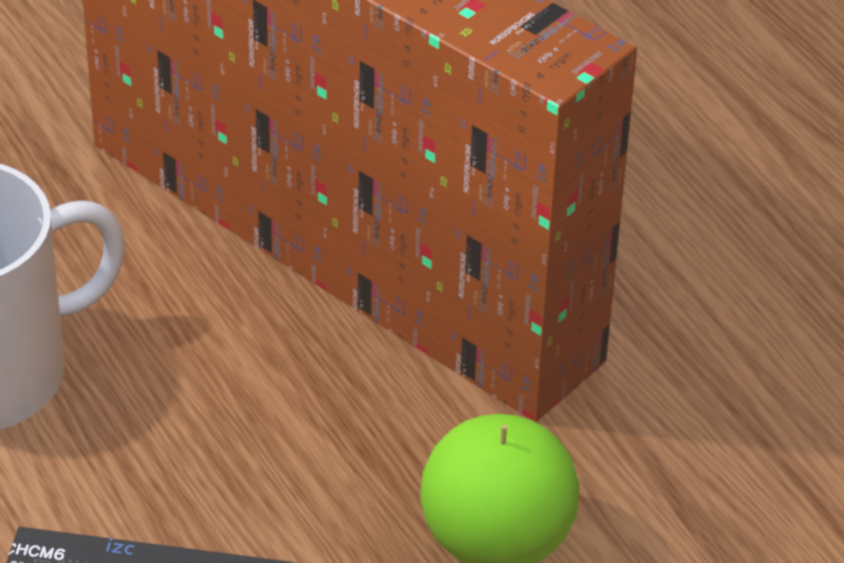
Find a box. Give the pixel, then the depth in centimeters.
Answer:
[395,161], 125.3 centimeters

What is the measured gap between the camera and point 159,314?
1.34 meters

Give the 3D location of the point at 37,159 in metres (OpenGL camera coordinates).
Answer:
(-0.199, 0.063, -1.416)

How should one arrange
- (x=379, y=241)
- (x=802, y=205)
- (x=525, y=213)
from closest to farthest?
(x=525, y=213) → (x=379, y=241) → (x=802, y=205)

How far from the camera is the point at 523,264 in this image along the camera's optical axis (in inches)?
48.39

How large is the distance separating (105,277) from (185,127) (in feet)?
0.32

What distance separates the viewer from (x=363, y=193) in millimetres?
1283

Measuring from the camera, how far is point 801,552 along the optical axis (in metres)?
1.24

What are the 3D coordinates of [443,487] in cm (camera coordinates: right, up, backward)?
(0.9, -8.9, -119.0)

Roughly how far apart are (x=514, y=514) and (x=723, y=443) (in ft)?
0.48

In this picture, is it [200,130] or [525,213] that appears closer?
[525,213]

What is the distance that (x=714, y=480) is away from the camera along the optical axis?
1.27 meters

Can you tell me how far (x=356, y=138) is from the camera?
4.146ft

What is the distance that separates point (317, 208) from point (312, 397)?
0.09 meters

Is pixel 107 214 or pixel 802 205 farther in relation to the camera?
pixel 802 205

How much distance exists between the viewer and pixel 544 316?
1240 millimetres

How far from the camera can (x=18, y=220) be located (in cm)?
128.3

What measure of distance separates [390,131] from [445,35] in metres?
0.07
